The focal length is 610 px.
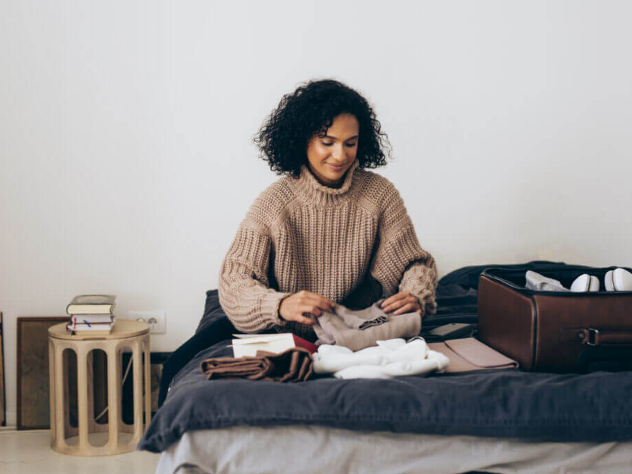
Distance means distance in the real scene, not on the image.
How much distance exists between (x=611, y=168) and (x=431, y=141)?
30.0 inches

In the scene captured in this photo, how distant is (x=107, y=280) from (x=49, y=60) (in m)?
0.82

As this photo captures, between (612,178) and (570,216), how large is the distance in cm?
23

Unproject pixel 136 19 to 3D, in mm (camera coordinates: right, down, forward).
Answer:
(-652, -791, 2224)

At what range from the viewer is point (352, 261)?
5.17ft

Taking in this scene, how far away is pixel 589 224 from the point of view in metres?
2.52

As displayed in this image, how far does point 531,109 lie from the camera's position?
2449mm

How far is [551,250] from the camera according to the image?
251 centimetres

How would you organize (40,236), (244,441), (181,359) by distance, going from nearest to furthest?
1. (244,441)
2. (181,359)
3. (40,236)

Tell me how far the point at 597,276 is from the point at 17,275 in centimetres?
193

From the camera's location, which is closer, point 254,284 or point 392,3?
point 254,284

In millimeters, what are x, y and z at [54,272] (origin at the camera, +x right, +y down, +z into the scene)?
(-964, 130, 2255)

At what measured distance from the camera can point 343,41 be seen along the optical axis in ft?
7.68

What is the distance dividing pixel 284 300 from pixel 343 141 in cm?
43

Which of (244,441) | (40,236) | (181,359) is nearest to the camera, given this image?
(244,441)

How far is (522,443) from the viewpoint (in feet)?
3.35

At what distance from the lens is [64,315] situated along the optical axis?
227 centimetres

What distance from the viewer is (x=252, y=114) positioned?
2.32m

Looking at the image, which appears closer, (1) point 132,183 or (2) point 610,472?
(2) point 610,472

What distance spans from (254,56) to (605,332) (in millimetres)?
1609

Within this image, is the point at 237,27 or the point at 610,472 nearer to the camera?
the point at 610,472

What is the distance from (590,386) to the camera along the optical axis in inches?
42.2

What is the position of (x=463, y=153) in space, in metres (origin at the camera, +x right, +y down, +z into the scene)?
(0.58, -0.33, 2.43)
